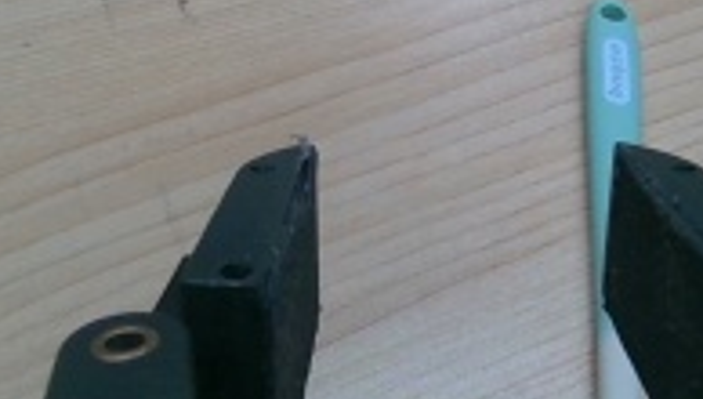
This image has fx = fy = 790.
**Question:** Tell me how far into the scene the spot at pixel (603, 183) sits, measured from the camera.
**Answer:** 194 mm

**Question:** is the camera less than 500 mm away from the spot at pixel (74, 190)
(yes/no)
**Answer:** yes

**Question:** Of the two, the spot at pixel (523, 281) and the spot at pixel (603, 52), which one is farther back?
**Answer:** the spot at pixel (603, 52)

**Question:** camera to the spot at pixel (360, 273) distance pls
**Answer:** 185 mm

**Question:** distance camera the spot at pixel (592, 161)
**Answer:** 198 mm

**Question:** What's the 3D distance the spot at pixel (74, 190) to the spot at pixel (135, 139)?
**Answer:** 20 mm

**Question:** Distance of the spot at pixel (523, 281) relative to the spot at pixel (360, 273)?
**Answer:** 38 mm

